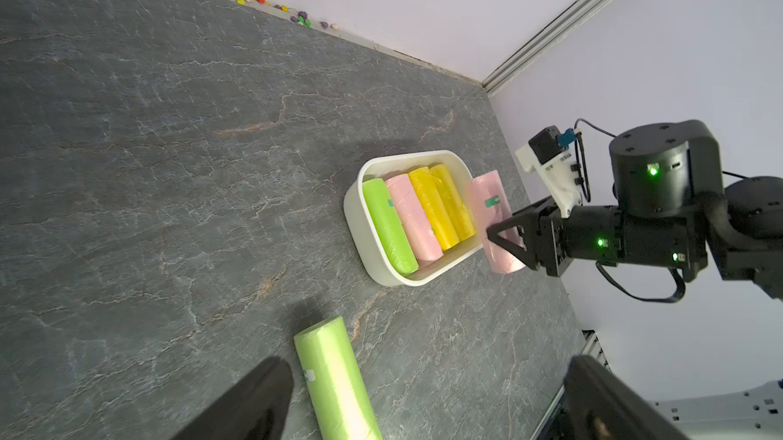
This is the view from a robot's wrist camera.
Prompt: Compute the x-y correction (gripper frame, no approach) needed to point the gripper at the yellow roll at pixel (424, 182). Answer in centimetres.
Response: Right by 0.3 centimetres / down by 8.3 centimetres

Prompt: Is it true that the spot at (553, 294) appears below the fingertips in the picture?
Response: No

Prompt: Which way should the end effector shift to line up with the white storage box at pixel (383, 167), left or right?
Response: Left

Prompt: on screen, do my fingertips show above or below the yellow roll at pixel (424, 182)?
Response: Below

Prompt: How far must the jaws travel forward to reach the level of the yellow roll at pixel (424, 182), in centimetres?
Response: 34.8 centimetres

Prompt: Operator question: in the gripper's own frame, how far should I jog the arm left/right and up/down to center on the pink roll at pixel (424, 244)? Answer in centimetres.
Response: Right by 0.3 centimetres / down by 14.1 centimetres

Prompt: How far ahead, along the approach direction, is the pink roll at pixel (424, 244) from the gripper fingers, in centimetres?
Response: 27.9 centimetres

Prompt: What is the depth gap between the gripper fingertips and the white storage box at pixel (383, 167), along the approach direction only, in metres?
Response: 0.313 metres

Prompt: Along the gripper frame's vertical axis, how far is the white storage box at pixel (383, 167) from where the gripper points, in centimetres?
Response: Down by 4.9 centimetres

